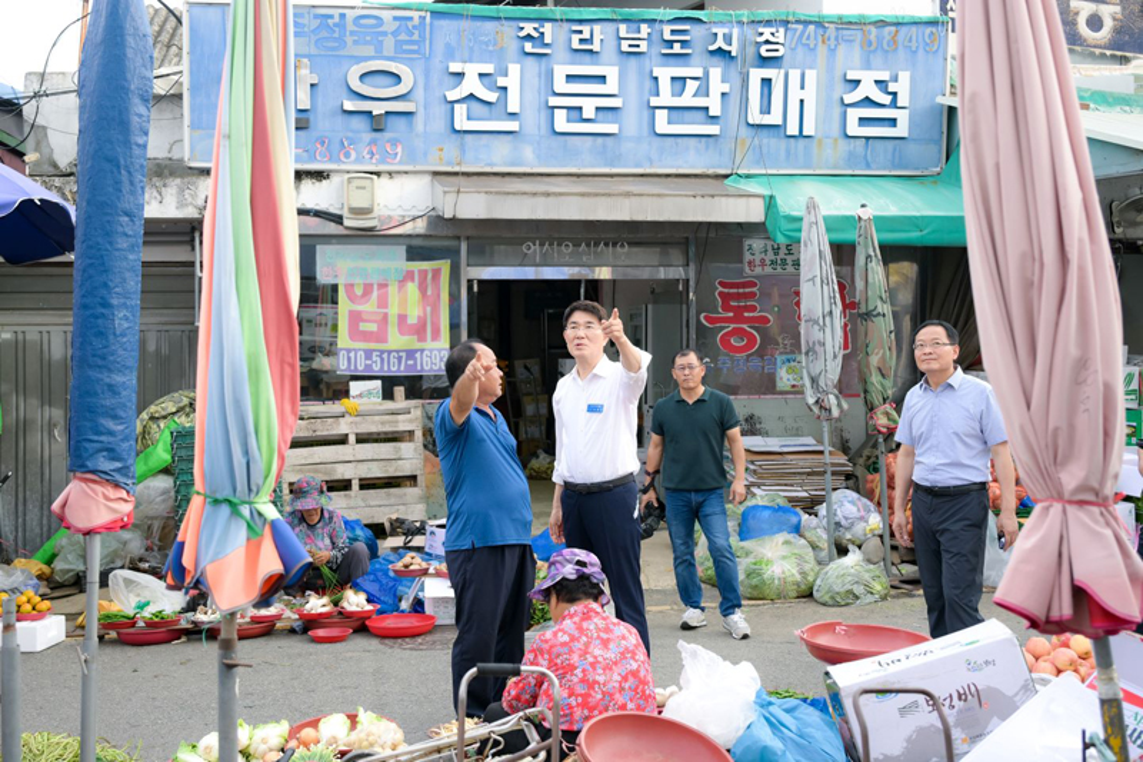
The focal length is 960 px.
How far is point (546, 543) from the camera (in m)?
8.148
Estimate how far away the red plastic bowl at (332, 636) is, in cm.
688.7
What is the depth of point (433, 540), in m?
8.312
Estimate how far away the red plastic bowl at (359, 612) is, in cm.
715.2
